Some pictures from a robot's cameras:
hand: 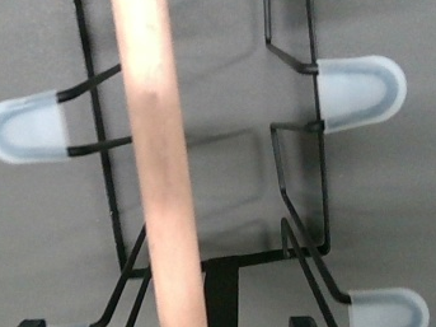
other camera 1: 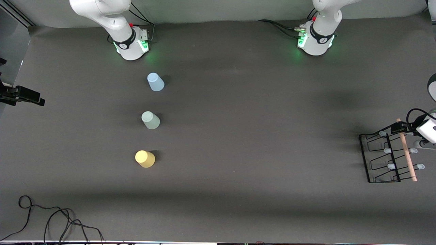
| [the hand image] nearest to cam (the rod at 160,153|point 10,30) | the rod at 160,153 |
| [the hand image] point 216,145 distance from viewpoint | 30.1 centimeters |
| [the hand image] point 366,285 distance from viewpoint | 31.9 centimeters |
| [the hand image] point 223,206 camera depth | 31.0 centimeters |
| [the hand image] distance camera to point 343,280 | 31.9 centimeters |
